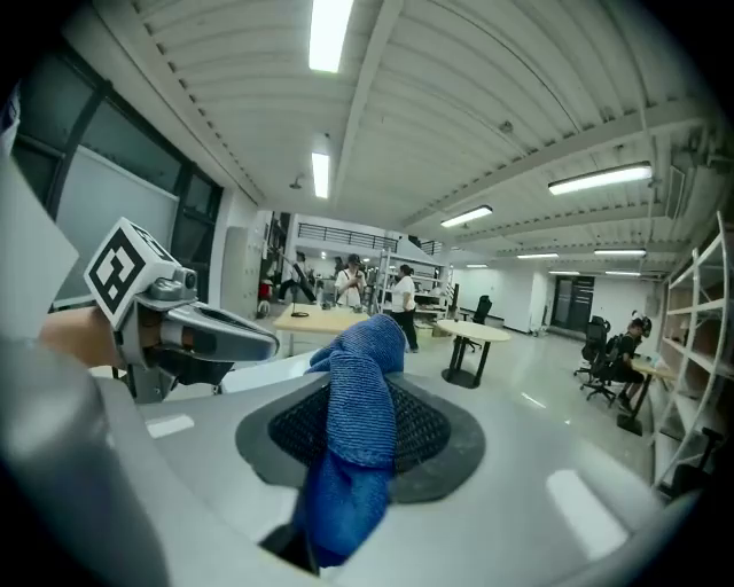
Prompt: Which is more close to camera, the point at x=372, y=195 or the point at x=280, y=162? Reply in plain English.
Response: Between the point at x=372, y=195 and the point at x=280, y=162, the one closer to the camera is the point at x=280, y=162.

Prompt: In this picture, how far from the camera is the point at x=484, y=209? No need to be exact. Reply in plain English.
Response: The depth of the point at x=484, y=209 is 2.2 meters.

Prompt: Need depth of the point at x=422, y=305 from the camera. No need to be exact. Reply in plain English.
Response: The estimated depth of the point at x=422, y=305 from the camera is 4.5 meters.

